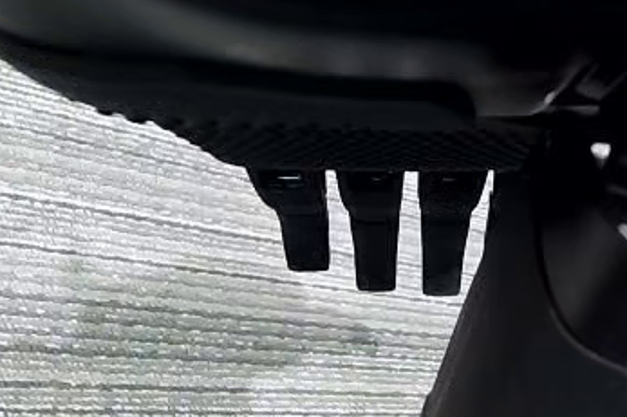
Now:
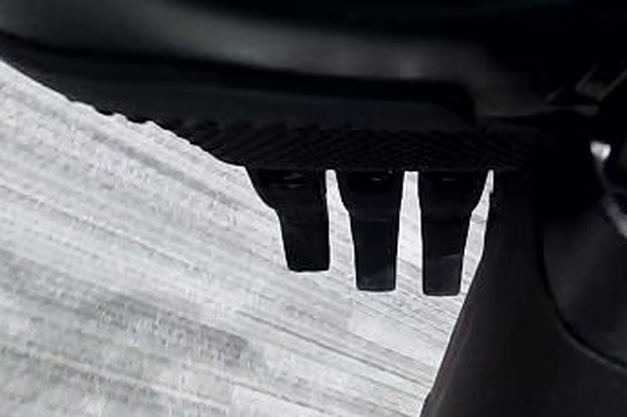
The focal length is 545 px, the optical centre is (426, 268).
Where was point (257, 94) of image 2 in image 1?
on the gripper
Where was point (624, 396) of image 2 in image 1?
on the gripper
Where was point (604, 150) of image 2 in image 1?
on the gripper
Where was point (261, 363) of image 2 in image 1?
hidden
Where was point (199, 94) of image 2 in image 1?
on the gripper
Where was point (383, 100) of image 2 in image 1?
on the gripper
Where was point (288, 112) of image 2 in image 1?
on the gripper
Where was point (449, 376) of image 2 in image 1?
on the gripper
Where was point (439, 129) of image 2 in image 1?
on the gripper
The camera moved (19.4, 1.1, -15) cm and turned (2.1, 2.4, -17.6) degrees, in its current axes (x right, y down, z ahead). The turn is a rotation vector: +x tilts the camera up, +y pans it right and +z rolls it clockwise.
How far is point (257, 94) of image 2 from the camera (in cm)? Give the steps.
In image 1: it moves with the camera, so can't triangulate
Estimated depth ~ 6.0 cm
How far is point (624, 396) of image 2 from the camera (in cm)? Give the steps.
In image 1: it moves with the camera, so can't triangulate
Estimated depth ~ 6.3 cm
